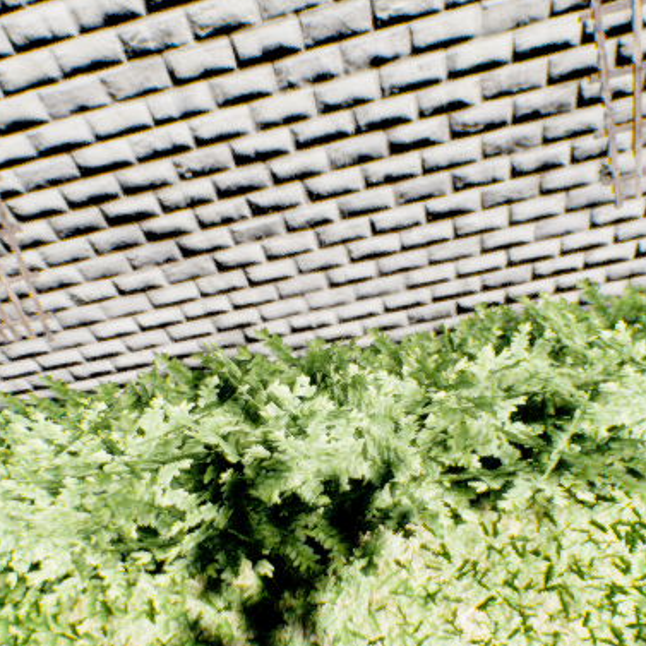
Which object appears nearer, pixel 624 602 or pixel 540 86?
pixel 540 86

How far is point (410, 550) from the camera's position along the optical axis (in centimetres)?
286

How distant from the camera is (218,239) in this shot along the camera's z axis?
2.65 metres

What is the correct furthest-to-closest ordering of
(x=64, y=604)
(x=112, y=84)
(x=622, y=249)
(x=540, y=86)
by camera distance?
(x=622, y=249) → (x=64, y=604) → (x=540, y=86) → (x=112, y=84)

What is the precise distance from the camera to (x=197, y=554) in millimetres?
2606

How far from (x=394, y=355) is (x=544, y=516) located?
3.93ft

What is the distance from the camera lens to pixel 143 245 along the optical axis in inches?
104

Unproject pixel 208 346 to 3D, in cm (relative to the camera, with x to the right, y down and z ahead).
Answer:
(-59, 13, 282)

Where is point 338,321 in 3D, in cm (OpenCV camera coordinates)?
(8, 0, 300)

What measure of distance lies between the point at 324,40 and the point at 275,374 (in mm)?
1468

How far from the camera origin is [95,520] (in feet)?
8.43

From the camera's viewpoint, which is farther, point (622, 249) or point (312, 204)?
point (622, 249)

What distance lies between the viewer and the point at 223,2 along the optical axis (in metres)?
2.12

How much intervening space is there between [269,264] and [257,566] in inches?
59.0

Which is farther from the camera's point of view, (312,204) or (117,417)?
(117,417)

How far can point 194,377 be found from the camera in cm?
304

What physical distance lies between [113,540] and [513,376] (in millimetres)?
2190

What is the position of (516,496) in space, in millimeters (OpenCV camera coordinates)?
(913, 819, 2510)

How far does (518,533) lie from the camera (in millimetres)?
2837

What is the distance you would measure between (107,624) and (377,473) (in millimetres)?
1841

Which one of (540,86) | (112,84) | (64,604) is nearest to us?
(112,84)

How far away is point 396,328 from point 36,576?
2305 millimetres

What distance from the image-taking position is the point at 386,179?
255 cm
